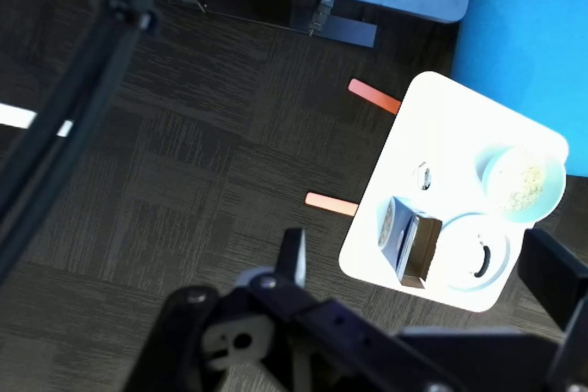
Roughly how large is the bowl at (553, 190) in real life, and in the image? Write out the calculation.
True span ~ 14.6 cm
Opposite edges: (482, 175), (561, 196)
Span in pixels = sqrt((561 - 482)**2 + (196 - 175)**2) = 82 px
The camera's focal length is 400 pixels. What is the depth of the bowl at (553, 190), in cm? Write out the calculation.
Depth = focal length * true span / span in pixels = 400 * 14.6 / 82 = 71.2 cm
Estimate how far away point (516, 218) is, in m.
0.754
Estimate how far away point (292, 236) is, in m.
0.146
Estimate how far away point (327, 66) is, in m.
1.282
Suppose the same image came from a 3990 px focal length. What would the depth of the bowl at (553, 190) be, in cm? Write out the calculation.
Depth = focal length * true span / span in pixels = 3990 * 14.6 / 82 = 710.4 cm
